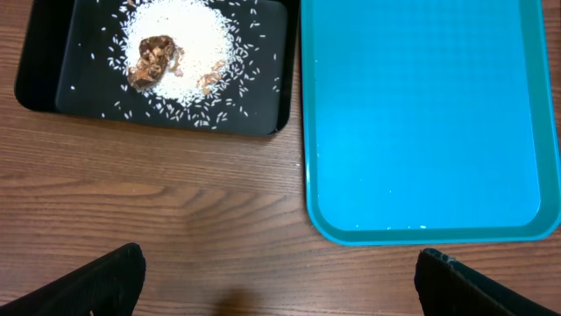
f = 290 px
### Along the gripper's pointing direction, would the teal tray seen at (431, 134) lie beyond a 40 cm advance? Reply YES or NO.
NO

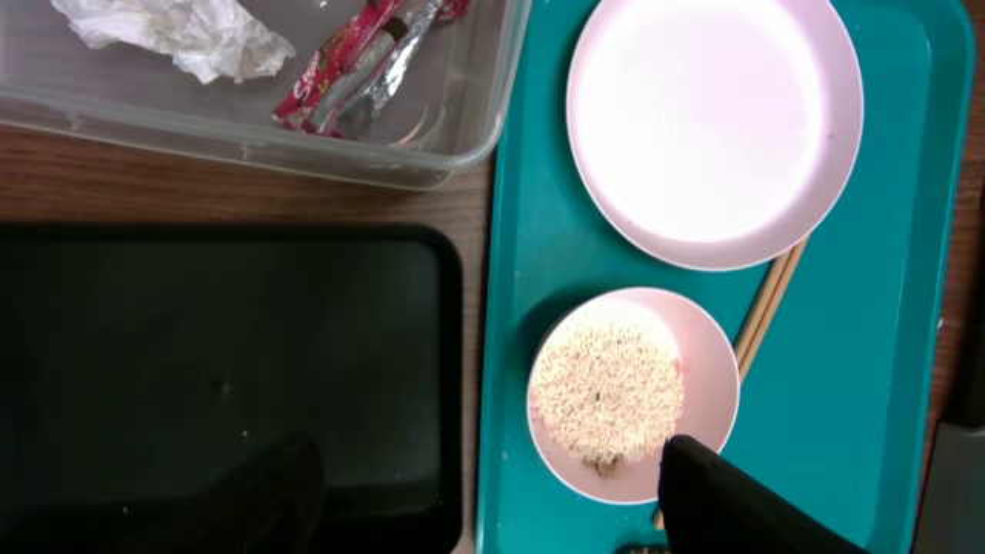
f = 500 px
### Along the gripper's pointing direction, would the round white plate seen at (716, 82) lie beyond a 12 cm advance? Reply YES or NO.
YES

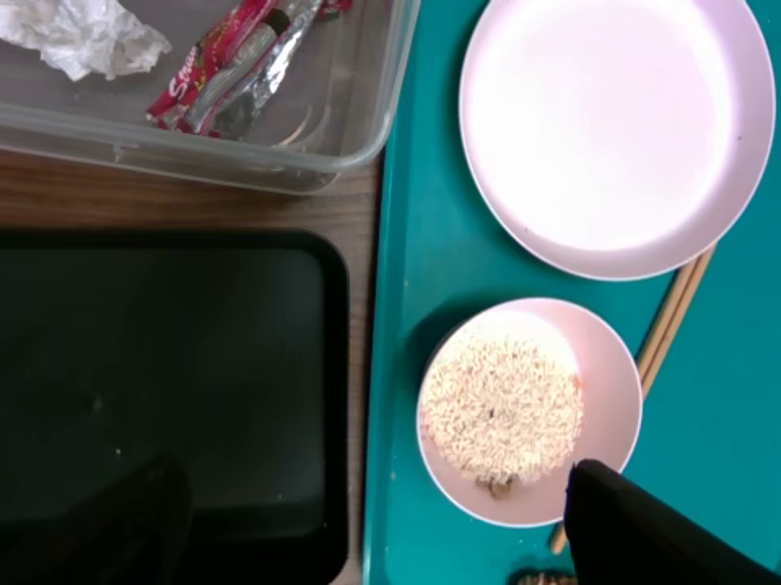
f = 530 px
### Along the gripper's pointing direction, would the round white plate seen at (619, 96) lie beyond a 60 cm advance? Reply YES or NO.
NO

